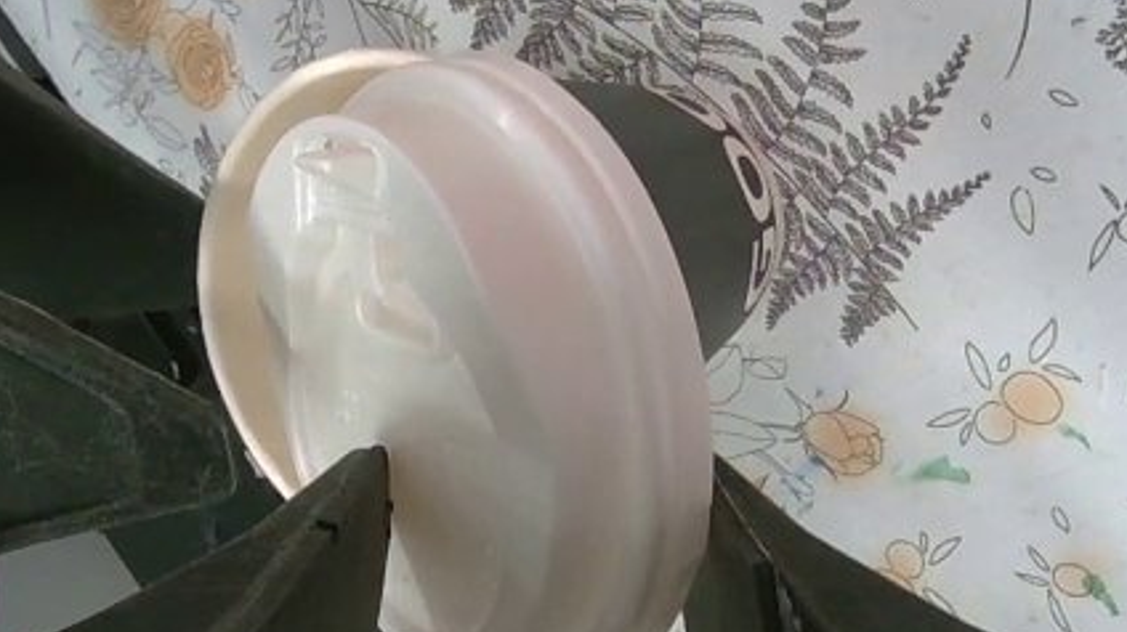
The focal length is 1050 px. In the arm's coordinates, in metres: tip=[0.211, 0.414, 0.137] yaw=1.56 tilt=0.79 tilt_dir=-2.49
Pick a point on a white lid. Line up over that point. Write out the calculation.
White lid: pixel (466, 274)
Spot straight below the gripper: (530, 472)
Error right in the image ≈ 0.007 m (measured parallel to the ground, though from here the point appears left of the landing spot)
Error up in the image ≈ 0.034 m
Image right, in the arm's axes = (cos(yaw), sin(yaw)) = (cos(1.56), sin(1.56)) = (0.011, 1.000)
Image up, in the arm's axes = (-sin(yaw), cos(yaw)) = (-1.000, 0.011)
Move = error right · image right + error up · image up = 0.007 · (0.011, 1.000) + 0.034 · (-1.000, 0.011) = (-0.034, 0.007) m
Target = tip + move = (0.211, 0.414) + (-0.034, 0.007) = (0.177, 0.421) m
Length of the move = √((-0.034)² + 0.007²) = 0.035 m
Lined up to begin with (within 0.02 m)? 0.035 ≥ 0.02, so no
